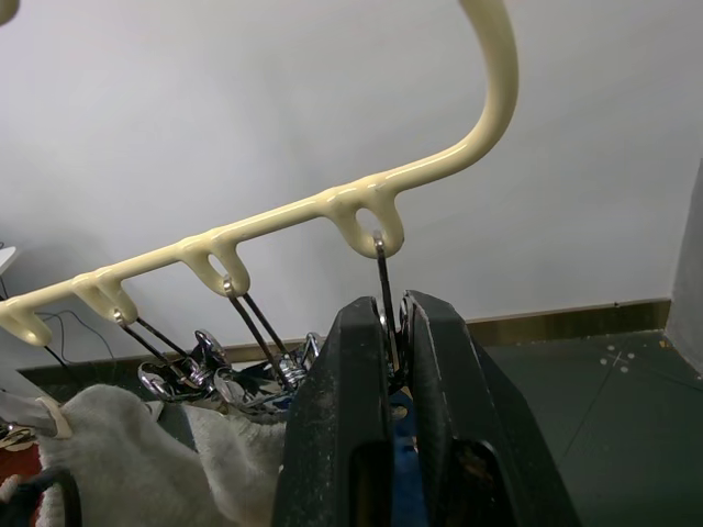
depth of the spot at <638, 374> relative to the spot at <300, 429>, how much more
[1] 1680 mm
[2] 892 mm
[2]
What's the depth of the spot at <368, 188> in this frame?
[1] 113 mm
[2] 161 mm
[1]
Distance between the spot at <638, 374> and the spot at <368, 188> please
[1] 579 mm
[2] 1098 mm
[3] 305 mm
[2]
